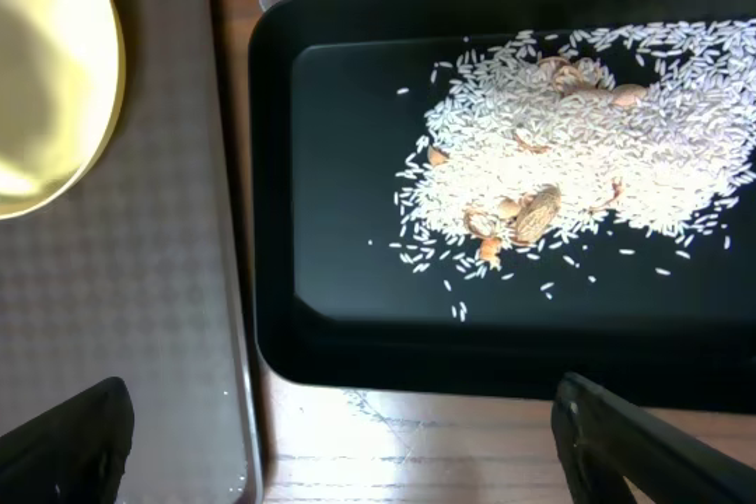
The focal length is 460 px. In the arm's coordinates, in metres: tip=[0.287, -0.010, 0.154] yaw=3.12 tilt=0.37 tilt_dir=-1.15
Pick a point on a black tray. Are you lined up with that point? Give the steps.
Black tray: at (671, 340)
Spot straight below the gripper: (381, 284)
Error right in the picture ≈ 0.151 m
Error up in the picture ≈ -0.024 m
Picture right, in the arm's axes = (cos(yaw), sin(yaw)) = (cos(3.12), sin(3.12)) = (-1.000, 0.022)
Picture up, in the arm's axes = (-sin(yaw), cos(yaw)) = (-0.022, -1.000)
Move = error right * picture right + error up * picture up = 0.151 * (-1.000, 0.022) + (-0.024) * (-0.022, -1.000) = (-0.150, 0.027) m
Target = tip + move = (0.287, -0.010) + (-0.150, 0.027) = (0.137, 0.017) m
Length of the move = sqrt((-0.150)^2 + 0.027^2) = 0.152 m
Lined up (within 0.02 m)? 0.152 >= 0.02, so no
